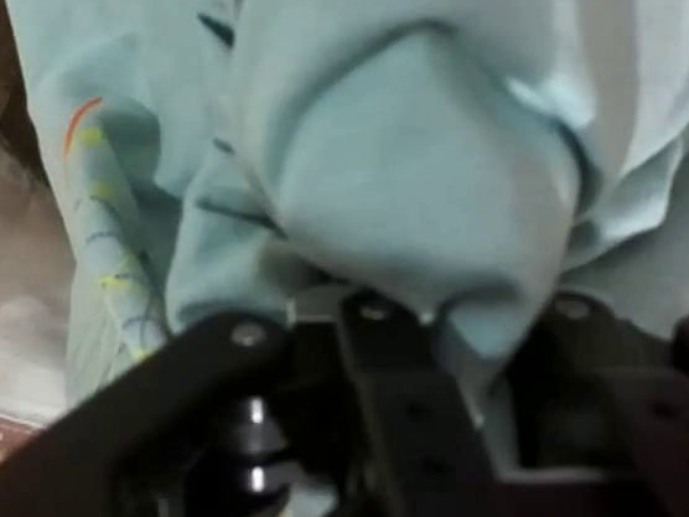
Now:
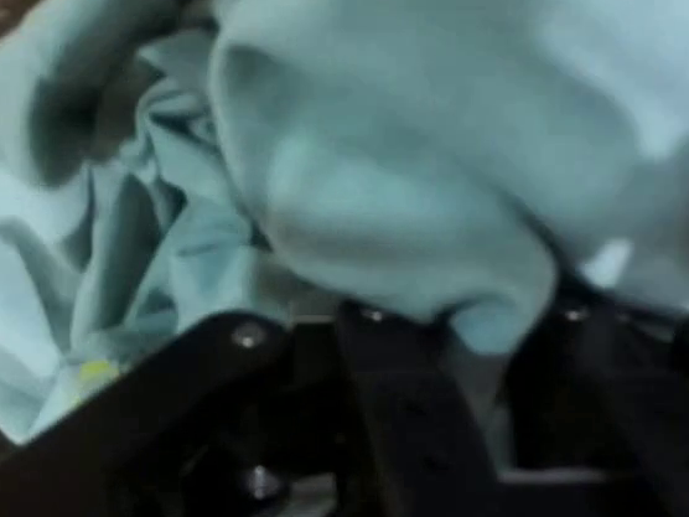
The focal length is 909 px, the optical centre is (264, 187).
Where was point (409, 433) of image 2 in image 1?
on the gripper
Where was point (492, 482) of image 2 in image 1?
on the gripper
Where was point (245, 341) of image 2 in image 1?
on the gripper
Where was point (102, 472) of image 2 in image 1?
on the gripper
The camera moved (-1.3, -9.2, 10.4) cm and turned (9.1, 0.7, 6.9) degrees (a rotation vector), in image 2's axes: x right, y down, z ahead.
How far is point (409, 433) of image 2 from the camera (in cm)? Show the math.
Match in image 1: it moves with the camera, so can't triangulate
Estimated depth ~ 9.4 cm
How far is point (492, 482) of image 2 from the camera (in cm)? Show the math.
Match in image 1: it moves with the camera, so can't triangulate
Estimated depth ~ 8.8 cm
